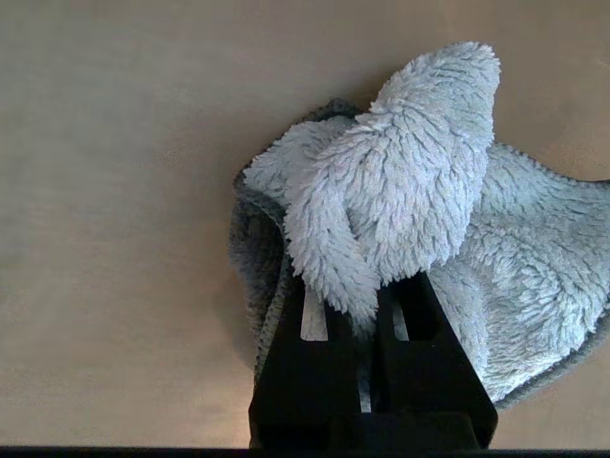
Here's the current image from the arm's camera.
From where this photo was taken, how far away is point (516, 97)? In mm, please. Answer in JSON.
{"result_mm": 181}
Checking: how far is point (173, 203) from point (312, 90)? In mm, please. Answer in JSON.
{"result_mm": 71}
distance from camera to point (196, 206)? In mm, please. Answer in JSON.
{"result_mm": 165}
Point (581, 141) closer than point (173, 203)? Answer in JSON.
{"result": false}
Between point (516, 97) and point (581, 141), what's the distance? In mm, please. Answer in JSON.
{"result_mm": 39}
Is it more than 90 mm from the camera to point (213, 26)? Answer in JSON.
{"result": true}
What's the spatial distance between point (196, 206) and point (213, 26)? In mm, please. Answer in JSON.
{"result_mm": 67}
What depth would a depth sensor at the camera report for point (574, 65)? In mm, please. Answer in JSON.
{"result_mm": 182}
